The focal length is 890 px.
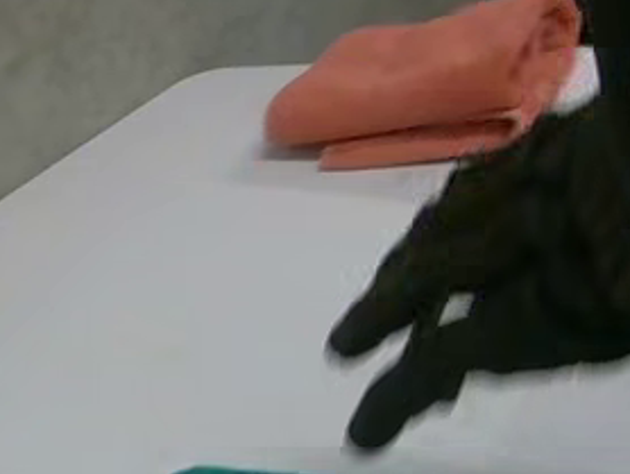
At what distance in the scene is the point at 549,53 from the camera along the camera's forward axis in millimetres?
687

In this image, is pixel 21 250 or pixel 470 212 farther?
pixel 21 250

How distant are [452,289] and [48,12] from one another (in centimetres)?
69.9

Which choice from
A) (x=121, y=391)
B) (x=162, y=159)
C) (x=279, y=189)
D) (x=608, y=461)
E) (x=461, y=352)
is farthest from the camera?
(x=162, y=159)

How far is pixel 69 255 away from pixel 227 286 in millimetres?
163

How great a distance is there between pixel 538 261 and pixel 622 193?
0.086ft

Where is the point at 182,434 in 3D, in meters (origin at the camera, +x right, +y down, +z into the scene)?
(-0.067, 0.097, 0.452)

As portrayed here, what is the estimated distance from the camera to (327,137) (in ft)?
2.22

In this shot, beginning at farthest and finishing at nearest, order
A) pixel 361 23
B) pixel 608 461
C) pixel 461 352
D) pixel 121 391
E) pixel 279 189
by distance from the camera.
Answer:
pixel 361 23
pixel 279 189
pixel 121 391
pixel 608 461
pixel 461 352

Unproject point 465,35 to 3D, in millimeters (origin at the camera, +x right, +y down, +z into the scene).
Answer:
(110, -149, 660)

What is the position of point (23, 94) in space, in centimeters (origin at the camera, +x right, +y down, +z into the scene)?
(-28.0, -13.6, 82.1)

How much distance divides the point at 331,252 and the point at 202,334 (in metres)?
0.10

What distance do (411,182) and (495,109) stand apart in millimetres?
75

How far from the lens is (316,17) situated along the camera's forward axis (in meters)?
1.22

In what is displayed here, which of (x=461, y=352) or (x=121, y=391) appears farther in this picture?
(x=121, y=391)

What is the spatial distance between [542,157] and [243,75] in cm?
73.1

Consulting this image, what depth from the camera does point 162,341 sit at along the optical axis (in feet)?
1.74

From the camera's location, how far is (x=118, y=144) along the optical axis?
2.816ft

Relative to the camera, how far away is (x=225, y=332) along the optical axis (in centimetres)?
52.2

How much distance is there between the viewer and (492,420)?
418mm

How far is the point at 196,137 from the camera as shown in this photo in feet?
2.69

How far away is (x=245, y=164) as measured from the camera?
731 millimetres

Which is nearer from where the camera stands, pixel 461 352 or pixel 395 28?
pixel 461 352
